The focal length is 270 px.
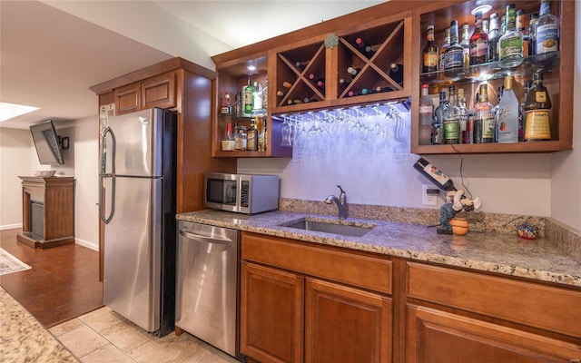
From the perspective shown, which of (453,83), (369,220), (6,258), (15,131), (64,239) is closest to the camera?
(453,83)

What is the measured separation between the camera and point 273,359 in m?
1.58

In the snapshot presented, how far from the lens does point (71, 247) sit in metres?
4.48

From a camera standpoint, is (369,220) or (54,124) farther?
(54,124)

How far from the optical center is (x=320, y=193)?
221 centimetres

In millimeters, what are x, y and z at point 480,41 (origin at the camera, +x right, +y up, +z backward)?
(1003, 740, -1442)

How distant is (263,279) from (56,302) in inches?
91.1

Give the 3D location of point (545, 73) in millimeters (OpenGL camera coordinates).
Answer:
(1298, 548, -1395)

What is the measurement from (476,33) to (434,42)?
224mm

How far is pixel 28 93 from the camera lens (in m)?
3.04

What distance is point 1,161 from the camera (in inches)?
218

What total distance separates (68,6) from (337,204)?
6.41 feet

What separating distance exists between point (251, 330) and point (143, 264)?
37.5 inches

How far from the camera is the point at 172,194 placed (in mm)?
2092

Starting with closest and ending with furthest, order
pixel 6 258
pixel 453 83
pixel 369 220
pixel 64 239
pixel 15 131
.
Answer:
pixel 453 83
pixel 369 220
pixel 6 258
pixel 64 239
pixel 15 131

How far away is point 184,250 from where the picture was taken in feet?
6.45

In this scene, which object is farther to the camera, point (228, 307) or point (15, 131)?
point (15, 131)

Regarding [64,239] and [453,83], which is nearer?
[453,83]

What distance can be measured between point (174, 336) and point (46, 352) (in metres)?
1.88

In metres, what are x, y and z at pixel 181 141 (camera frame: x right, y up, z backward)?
(-0.83, 0.31, -2.09)

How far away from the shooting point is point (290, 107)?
75.7 inches

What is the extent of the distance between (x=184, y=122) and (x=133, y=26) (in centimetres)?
67

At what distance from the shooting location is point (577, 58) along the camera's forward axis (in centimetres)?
119
